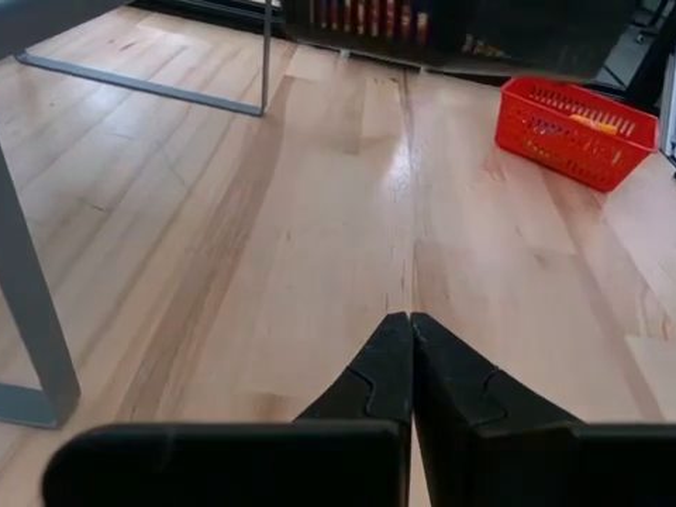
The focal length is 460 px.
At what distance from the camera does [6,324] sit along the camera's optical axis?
0.230 m

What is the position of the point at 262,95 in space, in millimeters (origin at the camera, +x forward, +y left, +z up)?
(428, 69, 147)

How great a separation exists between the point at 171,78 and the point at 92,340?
1.062 ft

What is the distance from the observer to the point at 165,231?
296 millimetres

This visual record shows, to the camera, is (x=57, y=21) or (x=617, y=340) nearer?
(x=57, y=21)

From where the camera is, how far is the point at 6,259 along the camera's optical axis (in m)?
0.142

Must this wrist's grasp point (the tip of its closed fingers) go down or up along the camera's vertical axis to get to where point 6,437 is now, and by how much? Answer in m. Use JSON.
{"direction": "down", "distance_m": 0.054}

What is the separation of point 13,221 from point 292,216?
19.9 centimetres

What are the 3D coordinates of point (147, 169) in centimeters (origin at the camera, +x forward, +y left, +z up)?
(34.3, 13.9, 6.1)

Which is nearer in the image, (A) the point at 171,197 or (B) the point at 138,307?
(B) the point at 138,307

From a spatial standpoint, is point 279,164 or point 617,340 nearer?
point 617,340

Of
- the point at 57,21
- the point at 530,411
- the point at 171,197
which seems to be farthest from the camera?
the point at 171,197

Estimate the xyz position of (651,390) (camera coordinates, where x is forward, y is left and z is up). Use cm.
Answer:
(25.5, -18.5, -8.1)

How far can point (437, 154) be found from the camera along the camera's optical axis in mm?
438

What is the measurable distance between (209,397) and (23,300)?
0.091 meters

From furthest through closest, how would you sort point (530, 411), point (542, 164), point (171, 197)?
point (542, 164)
point (171, 197)
point (530, 411)

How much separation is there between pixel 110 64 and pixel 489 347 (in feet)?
1.467

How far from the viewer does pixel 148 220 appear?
30.2cm

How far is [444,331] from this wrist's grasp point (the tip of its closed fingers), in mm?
17

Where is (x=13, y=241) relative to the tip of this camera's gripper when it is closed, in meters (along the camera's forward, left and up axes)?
(0.034, 0.115, 0.024)

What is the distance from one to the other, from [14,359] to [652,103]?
738mm

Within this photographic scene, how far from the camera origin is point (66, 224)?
288 millimetres

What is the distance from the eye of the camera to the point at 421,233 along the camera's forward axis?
337 millimetres

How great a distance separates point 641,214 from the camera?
41.6 cm

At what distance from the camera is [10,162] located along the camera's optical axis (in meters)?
0.326

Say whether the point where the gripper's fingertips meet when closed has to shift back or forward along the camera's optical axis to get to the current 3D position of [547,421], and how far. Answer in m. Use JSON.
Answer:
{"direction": "back", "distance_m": 0.052}

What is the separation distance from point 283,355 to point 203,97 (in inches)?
11.87
